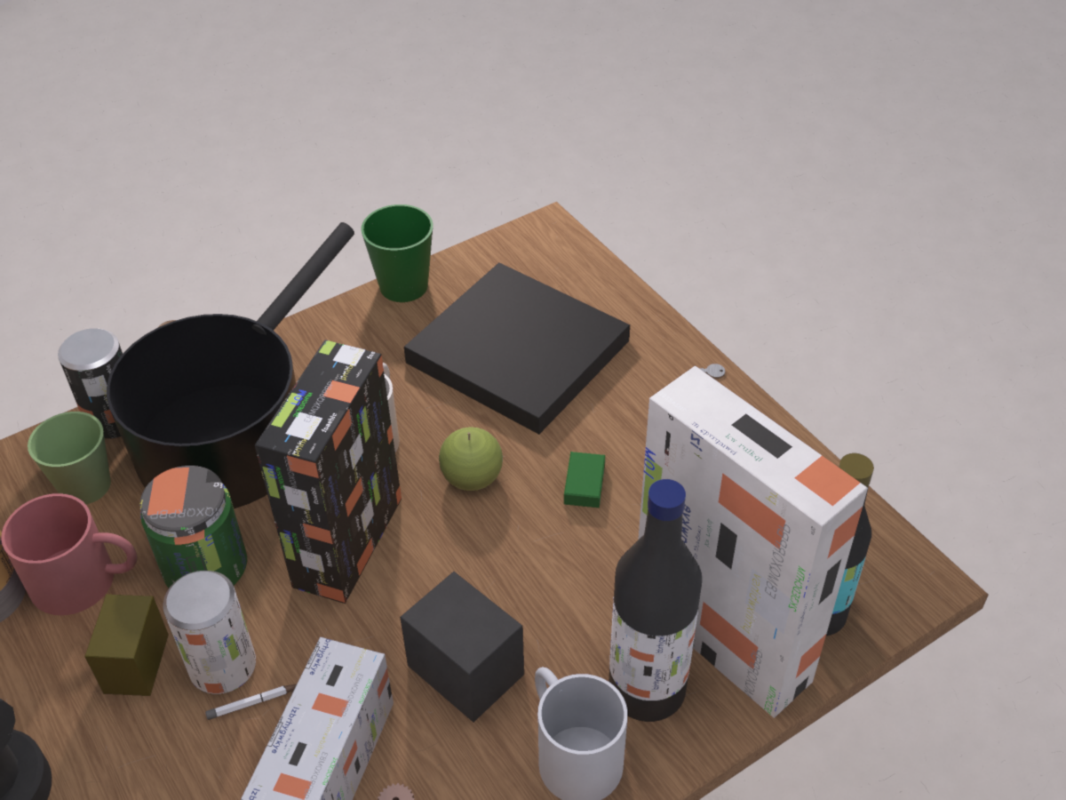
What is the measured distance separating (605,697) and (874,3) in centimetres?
320.8

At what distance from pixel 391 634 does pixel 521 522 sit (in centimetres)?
19.3

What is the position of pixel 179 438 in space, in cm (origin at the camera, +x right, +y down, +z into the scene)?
(-40.8, 4.5, 146.8)

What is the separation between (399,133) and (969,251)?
1.496m

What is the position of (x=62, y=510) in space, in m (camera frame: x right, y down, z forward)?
(-0.488, 0.115, 1.317)

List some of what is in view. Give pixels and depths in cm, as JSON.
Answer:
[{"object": "cup", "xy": [69, 446], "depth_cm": 141.8}, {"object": "box", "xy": [518, 347], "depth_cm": 152.8}]

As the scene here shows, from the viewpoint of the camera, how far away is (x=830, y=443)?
2.639 meters

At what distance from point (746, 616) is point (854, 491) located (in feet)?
0.643

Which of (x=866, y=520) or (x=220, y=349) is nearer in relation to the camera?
(x=866, y=520)

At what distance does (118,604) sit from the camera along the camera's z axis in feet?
4.047

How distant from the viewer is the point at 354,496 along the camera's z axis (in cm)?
126.3

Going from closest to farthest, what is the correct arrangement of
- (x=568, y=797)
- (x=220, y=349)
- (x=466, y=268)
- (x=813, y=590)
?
(x=813, y=590), (x=568, y=797), (x=220, y=349), (x=466, y=268)

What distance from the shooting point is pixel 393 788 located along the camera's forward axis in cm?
115.5

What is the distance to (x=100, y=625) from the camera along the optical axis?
1218 mm

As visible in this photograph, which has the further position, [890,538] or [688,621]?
[890,538]

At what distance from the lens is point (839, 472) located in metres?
1.035

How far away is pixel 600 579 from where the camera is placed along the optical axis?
1.332m

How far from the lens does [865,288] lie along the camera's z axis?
2.964m
